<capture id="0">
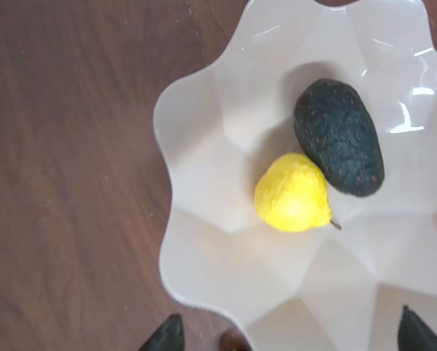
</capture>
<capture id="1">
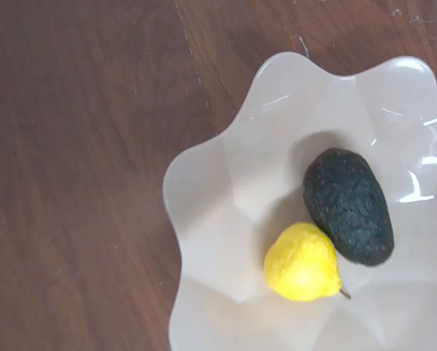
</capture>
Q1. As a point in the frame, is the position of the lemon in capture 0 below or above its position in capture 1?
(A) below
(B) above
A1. B

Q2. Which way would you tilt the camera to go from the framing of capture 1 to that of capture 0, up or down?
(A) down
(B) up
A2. A

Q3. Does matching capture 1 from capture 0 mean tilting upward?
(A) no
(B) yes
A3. B

